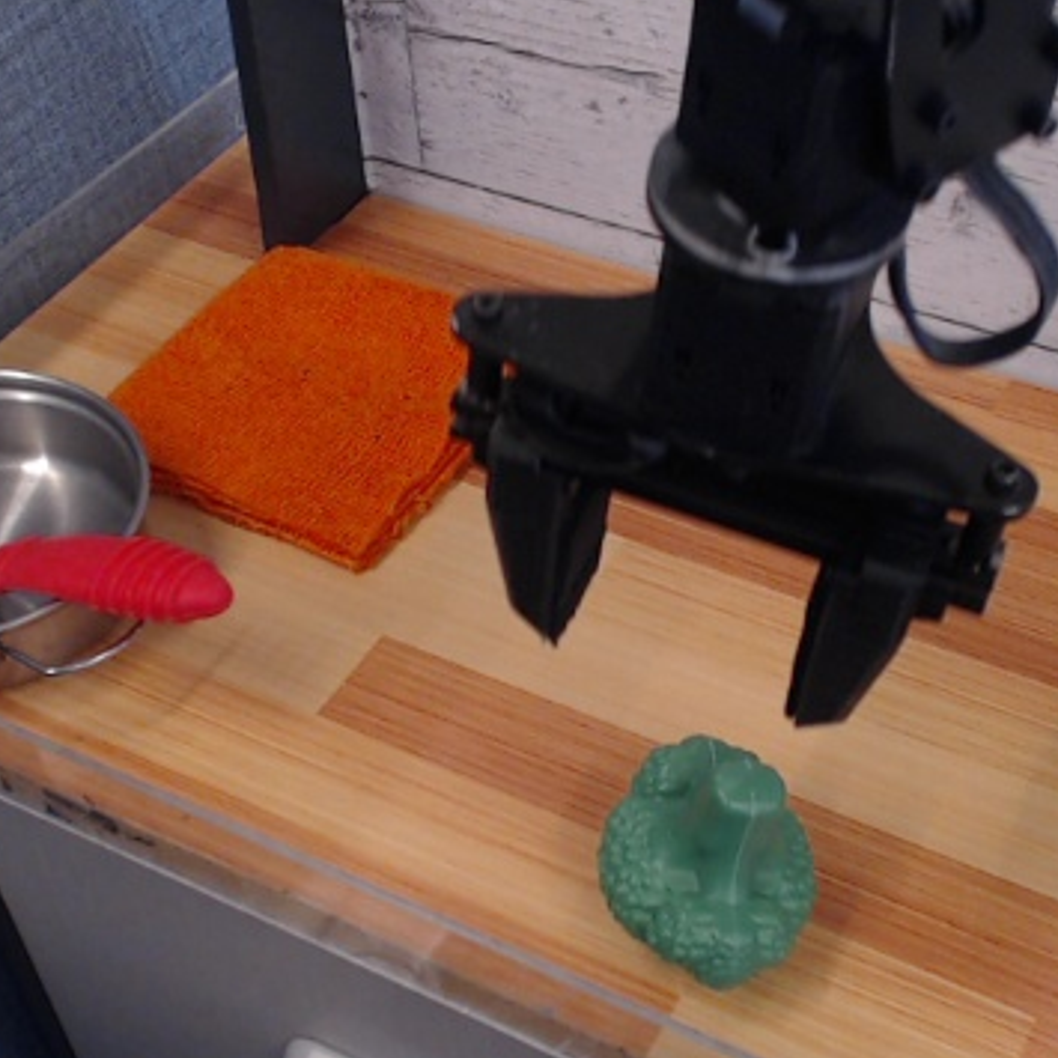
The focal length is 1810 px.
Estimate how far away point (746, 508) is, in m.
0.32
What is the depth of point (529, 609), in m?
0.34
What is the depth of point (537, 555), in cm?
33.0
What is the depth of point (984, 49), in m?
0.24
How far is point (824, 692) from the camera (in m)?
0.33
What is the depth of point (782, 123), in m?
0.24
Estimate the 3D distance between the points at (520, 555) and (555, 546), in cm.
0.9
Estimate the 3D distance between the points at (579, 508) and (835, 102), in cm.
11.4
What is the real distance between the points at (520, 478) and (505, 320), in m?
0.03
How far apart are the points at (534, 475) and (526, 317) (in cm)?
2.7
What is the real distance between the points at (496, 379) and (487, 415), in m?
0.007
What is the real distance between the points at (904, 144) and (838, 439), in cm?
6.6
